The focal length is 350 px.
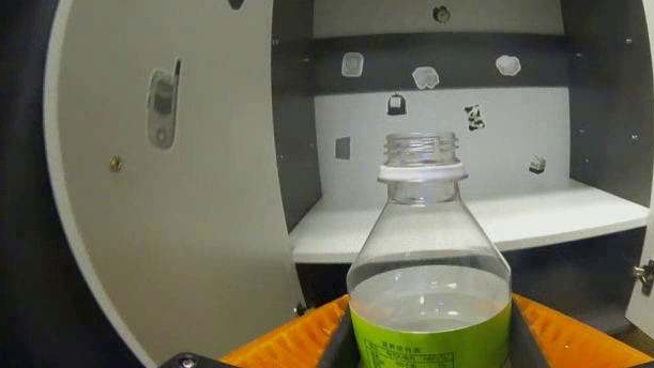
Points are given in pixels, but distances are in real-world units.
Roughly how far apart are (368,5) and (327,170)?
34.9 cm

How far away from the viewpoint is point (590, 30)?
0.373 m

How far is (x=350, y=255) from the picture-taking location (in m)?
0.373

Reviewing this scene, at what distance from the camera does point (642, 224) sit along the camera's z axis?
29.1 cm

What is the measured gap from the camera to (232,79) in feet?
0.854

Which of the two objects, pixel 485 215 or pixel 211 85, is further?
pixel 485 215

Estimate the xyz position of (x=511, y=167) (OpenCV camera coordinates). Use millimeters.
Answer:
(332, -30, 556)

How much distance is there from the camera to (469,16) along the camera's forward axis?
1.642 ft

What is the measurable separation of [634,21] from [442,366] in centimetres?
49.0

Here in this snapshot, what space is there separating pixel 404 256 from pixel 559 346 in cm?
6.7

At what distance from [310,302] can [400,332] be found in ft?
1.159

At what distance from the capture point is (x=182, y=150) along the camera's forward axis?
0.652 ft

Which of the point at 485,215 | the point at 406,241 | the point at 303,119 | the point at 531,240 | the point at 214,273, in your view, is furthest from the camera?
the point at 303,119

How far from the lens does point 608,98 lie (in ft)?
1.198

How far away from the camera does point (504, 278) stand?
113mm

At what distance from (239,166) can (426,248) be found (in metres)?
0.202

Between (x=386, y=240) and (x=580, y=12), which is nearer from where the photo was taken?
(x=386, y=240)

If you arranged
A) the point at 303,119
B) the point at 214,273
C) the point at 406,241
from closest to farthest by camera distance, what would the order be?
1. the point at 406,241
2. the point at 214,273
3. the point at 303,119

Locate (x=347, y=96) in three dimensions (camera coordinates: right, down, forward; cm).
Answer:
(3.1, -17.2, 58.4)

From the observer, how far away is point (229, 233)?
0.256m

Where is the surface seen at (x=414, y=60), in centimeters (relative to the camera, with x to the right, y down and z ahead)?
(14.4, -24.4, 54.3)

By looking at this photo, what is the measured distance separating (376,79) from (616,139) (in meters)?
0.415

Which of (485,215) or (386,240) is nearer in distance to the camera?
(386,240)
